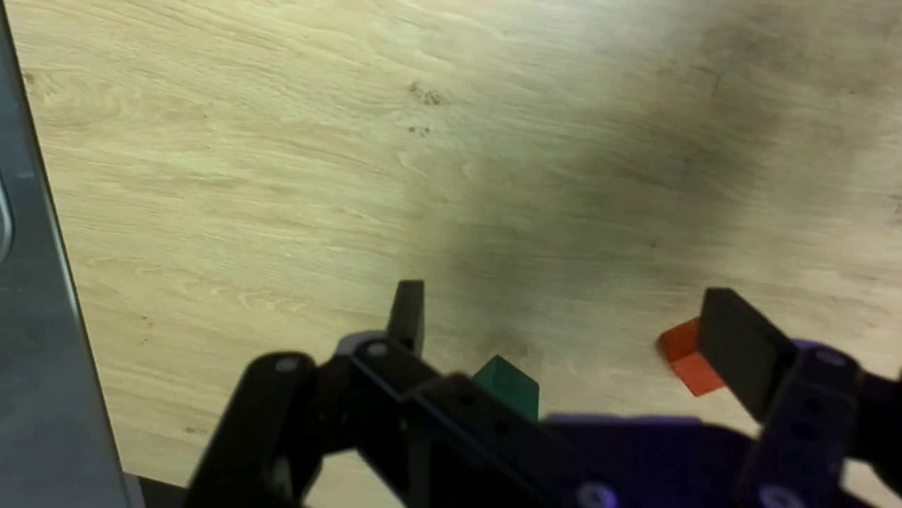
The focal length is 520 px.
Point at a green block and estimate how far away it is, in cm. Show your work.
Position in the image: (514, 387)
Endpoints: (483, 366), (538, 406)
Size in pixels = √((538 - 483)² + (406 - 366)²) = 68 px
True size ≈ 6.0 cm
Depth = focal length · true size / size in pixels = 520 · 6.0 / 68 = 45.9 cm
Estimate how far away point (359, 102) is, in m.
0.384
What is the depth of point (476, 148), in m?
0.383
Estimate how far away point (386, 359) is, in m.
0.113
